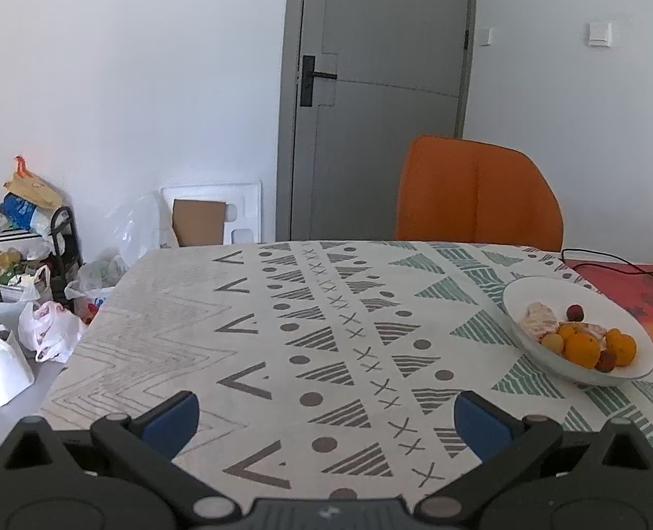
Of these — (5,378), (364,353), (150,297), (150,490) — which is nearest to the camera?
(150,490)

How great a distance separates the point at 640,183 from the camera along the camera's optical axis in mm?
802

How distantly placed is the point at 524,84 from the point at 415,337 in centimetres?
136.4

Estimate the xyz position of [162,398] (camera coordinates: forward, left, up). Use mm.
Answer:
(276, 131, -104)

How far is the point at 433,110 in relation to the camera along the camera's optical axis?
1.687m

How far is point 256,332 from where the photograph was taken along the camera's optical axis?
369 mm

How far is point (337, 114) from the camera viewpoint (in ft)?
5.343

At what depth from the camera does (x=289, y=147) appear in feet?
5.401

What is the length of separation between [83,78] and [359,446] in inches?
71.07

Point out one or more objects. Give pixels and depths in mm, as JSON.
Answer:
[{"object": "counter", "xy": [280, 330], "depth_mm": 372}, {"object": "grey door", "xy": [379, 100], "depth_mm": 1629}, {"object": "orange chair", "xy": [479, 194], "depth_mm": 891}]

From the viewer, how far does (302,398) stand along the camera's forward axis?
0.971 ft

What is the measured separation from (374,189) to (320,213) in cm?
27.9

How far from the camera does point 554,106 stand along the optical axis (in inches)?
44.16

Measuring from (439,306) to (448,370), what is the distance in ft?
0.355

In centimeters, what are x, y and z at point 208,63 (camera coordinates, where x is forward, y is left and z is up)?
(143.5, 49.5, 86.3)

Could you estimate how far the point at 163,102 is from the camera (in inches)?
57.61

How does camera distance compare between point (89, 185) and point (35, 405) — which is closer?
point (35, 405)

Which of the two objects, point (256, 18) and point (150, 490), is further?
point (256, 18)
